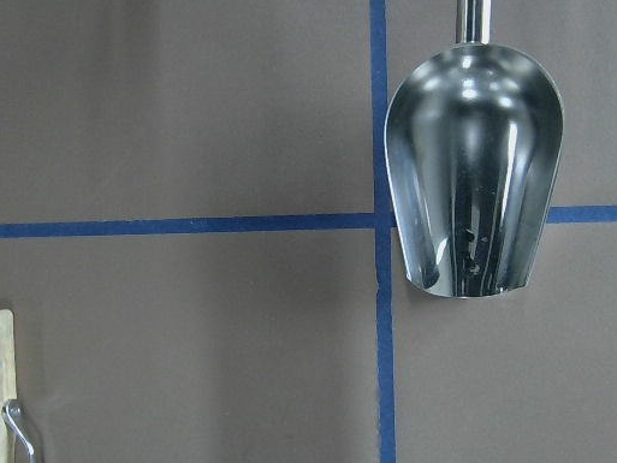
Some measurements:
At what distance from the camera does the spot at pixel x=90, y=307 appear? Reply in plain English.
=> The image puts the spot at pixel x=90, y=307 at a depth of 0.386m.
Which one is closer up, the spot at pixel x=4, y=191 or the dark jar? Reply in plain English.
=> I can't find the dark jar in this picture.
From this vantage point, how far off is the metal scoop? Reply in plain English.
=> From the viewpoint of this photo, the metal scoop is 0.313m away.
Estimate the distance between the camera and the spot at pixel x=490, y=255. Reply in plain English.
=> The estimated depth of the spot at pixel x=490, y=255 from the camera is 0.321m.
